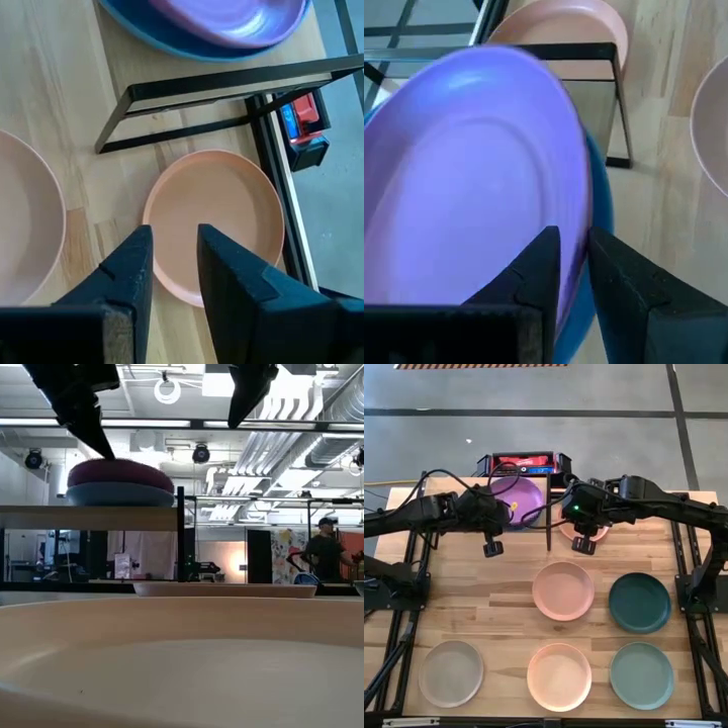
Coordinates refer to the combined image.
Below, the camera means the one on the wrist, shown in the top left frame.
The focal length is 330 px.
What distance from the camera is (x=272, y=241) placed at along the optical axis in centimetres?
43.5

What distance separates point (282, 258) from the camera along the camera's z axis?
0.45 metres

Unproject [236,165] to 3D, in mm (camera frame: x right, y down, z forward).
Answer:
(67, -21, 425)

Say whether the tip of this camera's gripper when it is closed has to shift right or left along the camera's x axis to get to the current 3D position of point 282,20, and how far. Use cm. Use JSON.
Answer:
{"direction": "right", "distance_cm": 7.6}

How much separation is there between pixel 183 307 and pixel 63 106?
0.27m

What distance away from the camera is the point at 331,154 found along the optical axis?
64.88 inches

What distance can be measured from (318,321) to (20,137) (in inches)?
13.92

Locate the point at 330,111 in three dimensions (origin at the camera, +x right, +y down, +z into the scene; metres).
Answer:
(0.708, -0.340, 1.669)

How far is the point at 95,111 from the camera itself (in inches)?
14.56

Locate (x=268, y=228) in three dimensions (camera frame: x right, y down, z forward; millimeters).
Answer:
(110, 61, 441)

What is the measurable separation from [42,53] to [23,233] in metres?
0.20

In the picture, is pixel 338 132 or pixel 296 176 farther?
pixel 338 132

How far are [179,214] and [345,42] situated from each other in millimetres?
1755

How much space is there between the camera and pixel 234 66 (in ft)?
0.83

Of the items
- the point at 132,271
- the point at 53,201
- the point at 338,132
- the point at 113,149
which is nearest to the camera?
the point at 132,271

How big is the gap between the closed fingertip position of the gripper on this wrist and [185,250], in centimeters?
29.6

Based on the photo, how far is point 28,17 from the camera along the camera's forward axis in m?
0.35

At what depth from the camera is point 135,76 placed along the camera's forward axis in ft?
0.77

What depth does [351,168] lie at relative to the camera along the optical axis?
1.69m

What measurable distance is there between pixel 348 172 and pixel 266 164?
1.42m

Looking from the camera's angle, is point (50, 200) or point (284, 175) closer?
point (50, 200)

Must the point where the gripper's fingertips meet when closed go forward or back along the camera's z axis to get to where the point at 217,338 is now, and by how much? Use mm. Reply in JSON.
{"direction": "back", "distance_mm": 24}

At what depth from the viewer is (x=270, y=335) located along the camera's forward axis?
60 mm

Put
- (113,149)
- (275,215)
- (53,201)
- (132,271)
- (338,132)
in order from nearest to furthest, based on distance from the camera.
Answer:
(132,271), (53,201), (113,149), (275,215), (338,132)

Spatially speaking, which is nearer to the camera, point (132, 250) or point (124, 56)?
point (132, 250)

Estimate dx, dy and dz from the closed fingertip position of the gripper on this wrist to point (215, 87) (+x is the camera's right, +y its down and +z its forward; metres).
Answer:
(0.025, -0.084, 0.120)

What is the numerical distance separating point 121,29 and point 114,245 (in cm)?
22.8
